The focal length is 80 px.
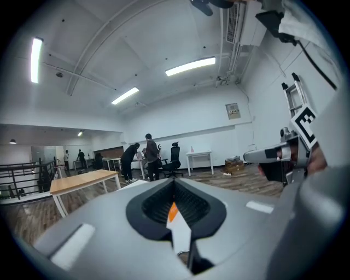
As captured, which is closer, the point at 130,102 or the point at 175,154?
the point at 175,154

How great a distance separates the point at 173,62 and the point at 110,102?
2.721 metres

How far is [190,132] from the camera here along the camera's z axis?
2766 millimetres

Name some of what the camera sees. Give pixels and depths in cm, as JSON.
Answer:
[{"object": "framed notice", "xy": [233, 111], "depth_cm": 225.9}]

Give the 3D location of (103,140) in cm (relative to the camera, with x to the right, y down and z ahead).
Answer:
(-403.8, 11.7, 403.3)

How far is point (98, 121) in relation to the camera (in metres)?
2.429

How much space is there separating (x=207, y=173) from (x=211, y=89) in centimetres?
276.9

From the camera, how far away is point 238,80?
6.522 ft

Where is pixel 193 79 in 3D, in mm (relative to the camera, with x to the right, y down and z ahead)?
(670, -1909, 2281)

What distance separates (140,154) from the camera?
287.3cm

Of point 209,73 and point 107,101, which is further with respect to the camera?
point 107,101

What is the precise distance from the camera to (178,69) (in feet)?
4.705

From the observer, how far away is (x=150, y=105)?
3182mm

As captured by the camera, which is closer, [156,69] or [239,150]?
[156,69]

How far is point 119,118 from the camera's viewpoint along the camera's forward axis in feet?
10.910

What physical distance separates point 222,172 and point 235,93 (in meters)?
2.637

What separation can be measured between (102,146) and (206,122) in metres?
5.582

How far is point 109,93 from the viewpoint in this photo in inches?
89.45
